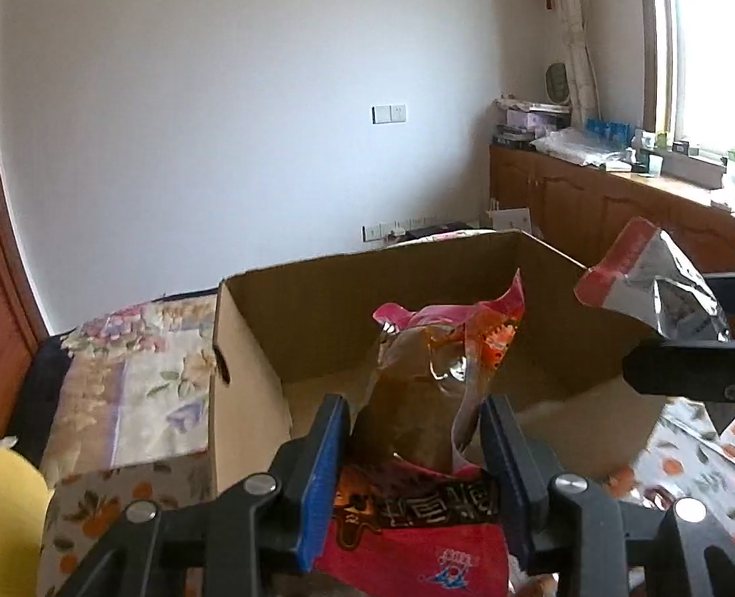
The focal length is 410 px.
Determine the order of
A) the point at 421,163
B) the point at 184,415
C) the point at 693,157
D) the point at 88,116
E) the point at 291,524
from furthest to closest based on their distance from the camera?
the point at 421,163 > the point at 88,116 > the point at 693,157 > the point at 184,415 > the point at 291,524

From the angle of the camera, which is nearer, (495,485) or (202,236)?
(495,485)

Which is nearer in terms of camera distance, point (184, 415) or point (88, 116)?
point (184, 415)

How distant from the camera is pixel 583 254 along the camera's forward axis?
5.353ft

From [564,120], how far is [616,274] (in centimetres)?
212.1

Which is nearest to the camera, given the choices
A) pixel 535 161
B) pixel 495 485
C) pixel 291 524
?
pixel 291 524

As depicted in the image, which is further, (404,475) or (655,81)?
(655,81)

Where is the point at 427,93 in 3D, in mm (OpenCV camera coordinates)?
(278, -1025, 1851)

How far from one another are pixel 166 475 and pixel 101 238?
1.77 m

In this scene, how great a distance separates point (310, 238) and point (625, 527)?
1998 mm

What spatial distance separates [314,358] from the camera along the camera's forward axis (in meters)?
0.40

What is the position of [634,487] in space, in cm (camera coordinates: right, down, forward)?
(20.5, 15.1, 24.7)

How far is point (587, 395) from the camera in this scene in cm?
18.7

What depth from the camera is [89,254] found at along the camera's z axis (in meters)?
1.64

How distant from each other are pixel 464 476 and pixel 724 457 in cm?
33.8

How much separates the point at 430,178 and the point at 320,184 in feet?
1.90

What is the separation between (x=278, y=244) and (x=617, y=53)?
6.308ft

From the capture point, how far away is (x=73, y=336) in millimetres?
910

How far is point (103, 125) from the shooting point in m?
1.43

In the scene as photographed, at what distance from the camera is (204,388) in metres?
0.82

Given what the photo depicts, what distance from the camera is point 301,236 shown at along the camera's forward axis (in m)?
1.98

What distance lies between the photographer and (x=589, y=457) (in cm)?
22.8

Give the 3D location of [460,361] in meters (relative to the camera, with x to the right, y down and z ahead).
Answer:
(0.027, 0.018, 0.115)
